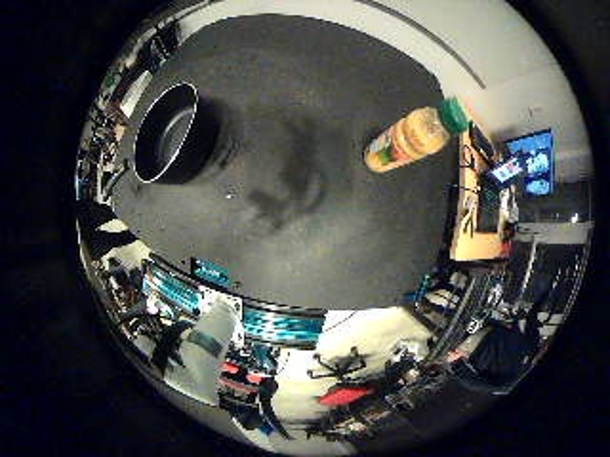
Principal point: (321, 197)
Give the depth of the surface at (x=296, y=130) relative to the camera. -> It's roughly 28.1 centimeters from the lens.
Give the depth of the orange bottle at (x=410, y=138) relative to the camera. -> It's roughly 16.2 centimeters from the lens.
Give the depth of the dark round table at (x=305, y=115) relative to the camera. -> It's roughly 28.9 centimeters from the lens.
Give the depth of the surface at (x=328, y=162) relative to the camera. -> It's roughly 28.8 centimeters from the lens.
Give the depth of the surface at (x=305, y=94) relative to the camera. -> It's roughly 29.6 centimeters from the lens.
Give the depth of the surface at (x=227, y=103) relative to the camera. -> It's roughly 25.4 centimeters from the lens.
